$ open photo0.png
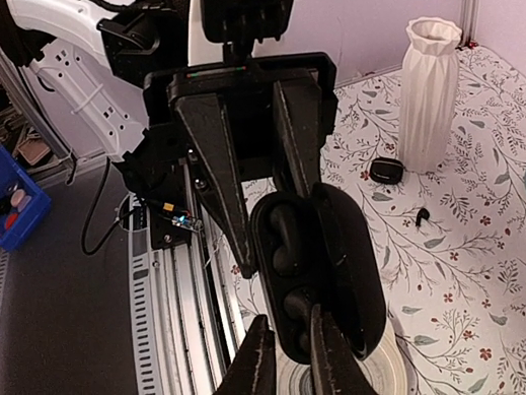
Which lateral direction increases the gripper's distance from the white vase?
Left.
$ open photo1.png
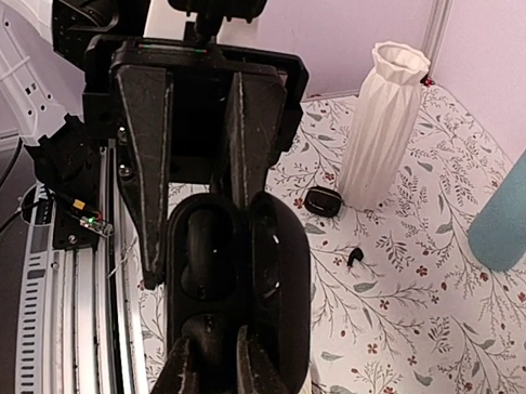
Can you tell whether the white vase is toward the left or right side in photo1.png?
Right.
